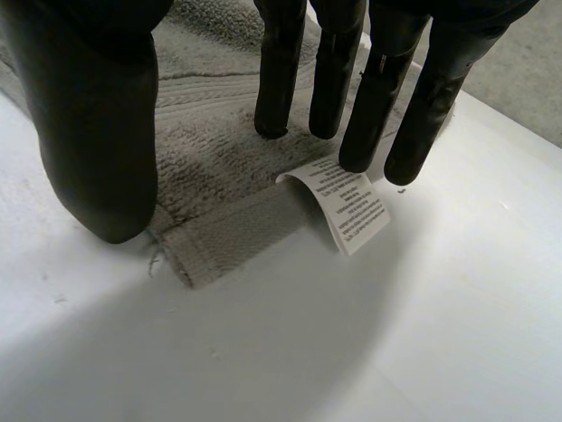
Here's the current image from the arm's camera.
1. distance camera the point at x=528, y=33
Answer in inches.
Roughly 18.5 in.
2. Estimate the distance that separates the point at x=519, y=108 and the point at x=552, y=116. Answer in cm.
Just about 4.1 cm.
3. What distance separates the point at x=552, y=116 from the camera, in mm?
Approximately 483 mm.
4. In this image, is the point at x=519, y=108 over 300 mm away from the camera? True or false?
true
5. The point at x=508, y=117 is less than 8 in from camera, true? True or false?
false
